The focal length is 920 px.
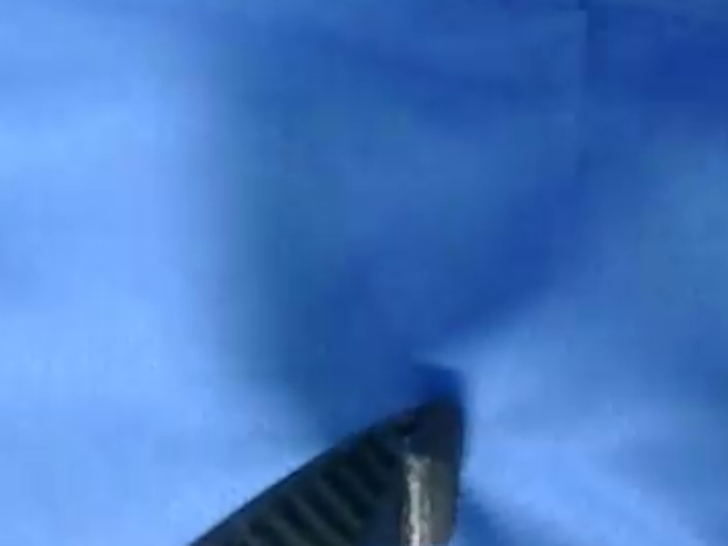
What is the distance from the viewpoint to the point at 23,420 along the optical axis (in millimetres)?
138

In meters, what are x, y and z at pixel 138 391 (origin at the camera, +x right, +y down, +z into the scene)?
(-0.031, 0.016, 0.134)

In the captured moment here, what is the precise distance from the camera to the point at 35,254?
0.133 meters

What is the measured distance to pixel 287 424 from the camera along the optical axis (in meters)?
0.129

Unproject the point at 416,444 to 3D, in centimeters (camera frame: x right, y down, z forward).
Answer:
(0.7, 2.2, 12.0)

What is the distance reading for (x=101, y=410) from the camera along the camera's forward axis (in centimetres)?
13.5

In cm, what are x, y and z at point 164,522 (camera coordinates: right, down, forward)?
(-2.8, 3.5, 13.7)

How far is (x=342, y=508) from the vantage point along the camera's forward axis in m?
0.108

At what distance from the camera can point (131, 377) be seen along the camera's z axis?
13.4 cm

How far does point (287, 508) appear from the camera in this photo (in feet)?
0.353

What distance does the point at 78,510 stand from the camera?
0.456 ft

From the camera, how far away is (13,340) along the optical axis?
136 millimetres
